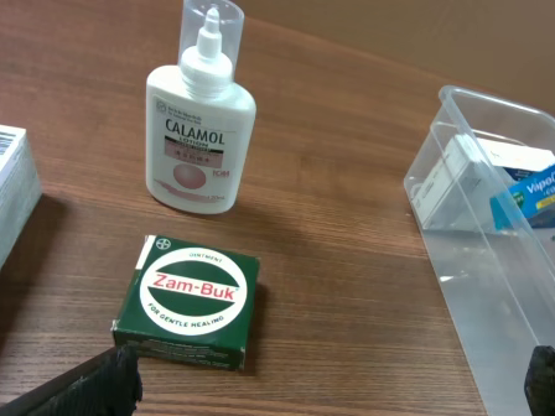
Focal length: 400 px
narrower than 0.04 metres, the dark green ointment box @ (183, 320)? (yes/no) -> no
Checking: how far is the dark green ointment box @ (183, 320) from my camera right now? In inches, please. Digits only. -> 8.1
